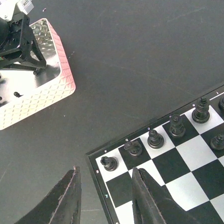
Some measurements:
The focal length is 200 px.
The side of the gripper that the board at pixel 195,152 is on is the right.
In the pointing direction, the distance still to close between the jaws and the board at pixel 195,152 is 10.9 cm.
